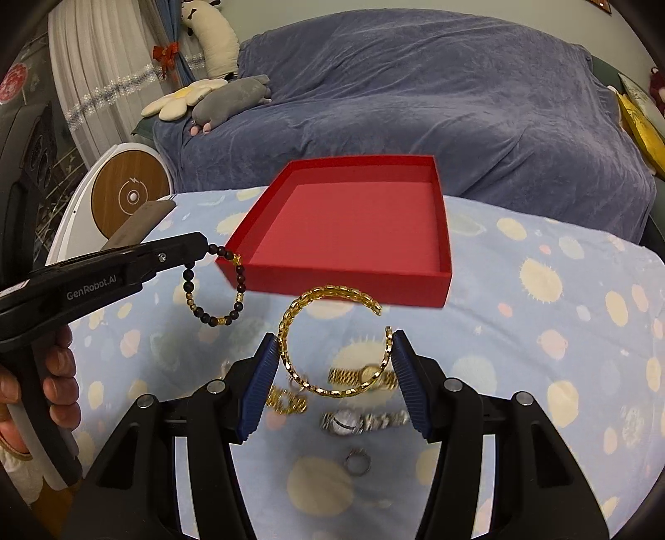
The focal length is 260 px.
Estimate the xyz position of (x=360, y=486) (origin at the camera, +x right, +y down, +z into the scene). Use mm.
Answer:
(21, 161, 138)

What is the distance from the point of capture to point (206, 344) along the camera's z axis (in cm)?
24.6

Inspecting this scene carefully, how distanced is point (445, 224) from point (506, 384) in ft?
0.550

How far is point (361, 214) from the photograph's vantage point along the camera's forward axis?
1.143 ft

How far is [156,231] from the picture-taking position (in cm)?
44.1

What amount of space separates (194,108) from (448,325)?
134.8 cm

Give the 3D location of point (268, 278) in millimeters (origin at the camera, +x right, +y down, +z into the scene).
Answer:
(-65, 9, 256)

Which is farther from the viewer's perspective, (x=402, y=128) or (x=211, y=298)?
(x=402, y=128)

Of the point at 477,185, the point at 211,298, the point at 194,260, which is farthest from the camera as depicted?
the point at 477,185

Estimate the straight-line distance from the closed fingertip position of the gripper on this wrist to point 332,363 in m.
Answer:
0.097

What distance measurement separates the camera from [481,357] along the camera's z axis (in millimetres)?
188

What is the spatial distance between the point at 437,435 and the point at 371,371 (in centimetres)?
14.7

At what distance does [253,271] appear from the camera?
0.829ft

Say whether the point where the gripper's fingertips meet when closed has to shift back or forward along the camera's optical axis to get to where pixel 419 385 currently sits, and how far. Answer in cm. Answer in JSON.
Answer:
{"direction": "back", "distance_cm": 5.3}

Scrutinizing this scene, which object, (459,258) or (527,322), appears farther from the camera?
(459,258)

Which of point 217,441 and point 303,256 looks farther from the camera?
point 303,256

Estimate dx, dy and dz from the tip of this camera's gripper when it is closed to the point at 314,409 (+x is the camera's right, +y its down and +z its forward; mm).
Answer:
(-16, 79, 59)

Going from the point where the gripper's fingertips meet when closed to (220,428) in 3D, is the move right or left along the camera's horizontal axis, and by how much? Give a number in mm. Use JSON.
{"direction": "left", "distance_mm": 33}

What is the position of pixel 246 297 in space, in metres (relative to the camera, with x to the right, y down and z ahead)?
(-0.100, 0.032, 0.282)

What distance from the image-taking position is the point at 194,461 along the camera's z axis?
0.042m

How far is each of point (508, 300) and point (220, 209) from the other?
46.8 centimetres

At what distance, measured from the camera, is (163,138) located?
0.940 m

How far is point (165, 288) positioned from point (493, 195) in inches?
32.94

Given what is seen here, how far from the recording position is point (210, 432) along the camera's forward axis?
5.3 centimetres

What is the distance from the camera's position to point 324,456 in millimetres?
159

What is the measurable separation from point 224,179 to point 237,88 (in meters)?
0.492

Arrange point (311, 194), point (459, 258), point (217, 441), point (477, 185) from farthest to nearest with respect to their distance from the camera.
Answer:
point (477, 185), point (311, 194), point (459, 258), point (217, 441)
